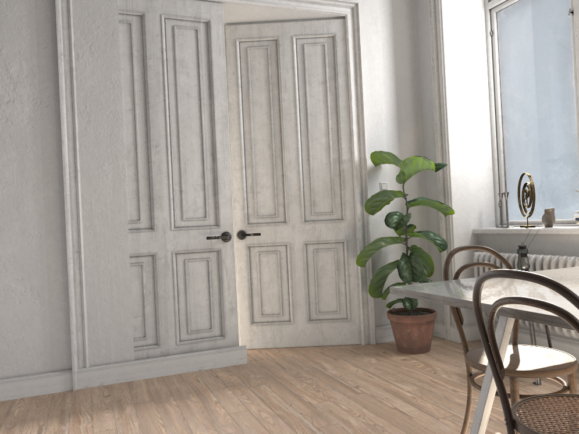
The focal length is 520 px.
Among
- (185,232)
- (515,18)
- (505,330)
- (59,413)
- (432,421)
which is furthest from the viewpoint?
(515,18)

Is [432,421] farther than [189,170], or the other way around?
[189,170]

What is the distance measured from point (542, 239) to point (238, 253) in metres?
2.40

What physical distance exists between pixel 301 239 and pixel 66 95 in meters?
2.12

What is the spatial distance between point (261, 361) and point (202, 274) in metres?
0.83

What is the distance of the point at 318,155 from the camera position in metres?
4.45

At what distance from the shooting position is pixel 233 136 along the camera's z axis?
445cm

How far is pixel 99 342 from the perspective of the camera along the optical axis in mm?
3626

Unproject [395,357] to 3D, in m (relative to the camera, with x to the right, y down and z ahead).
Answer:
(0.82, 1.08, 3.95)

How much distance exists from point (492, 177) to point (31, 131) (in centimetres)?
367

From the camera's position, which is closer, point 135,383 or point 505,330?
point 505,330

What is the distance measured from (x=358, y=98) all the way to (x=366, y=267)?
4.77ft

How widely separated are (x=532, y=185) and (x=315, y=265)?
1.82 m

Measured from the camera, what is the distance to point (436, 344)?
14.0 ft

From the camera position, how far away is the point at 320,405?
9.82 feet

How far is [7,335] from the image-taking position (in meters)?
3.42

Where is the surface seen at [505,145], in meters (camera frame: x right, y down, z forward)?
(1.85, -0.62, 4.43)

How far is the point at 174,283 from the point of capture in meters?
3.85

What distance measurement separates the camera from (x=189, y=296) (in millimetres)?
3910

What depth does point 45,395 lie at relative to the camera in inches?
136

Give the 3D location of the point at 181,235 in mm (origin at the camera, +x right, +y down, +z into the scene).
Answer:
(-809, 142, 3879)

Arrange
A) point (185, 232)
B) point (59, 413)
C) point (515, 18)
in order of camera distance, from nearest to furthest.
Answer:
point (59, 413) → point (185, 232) → point (515, 18)

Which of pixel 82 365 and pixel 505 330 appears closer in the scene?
pixel 505 330
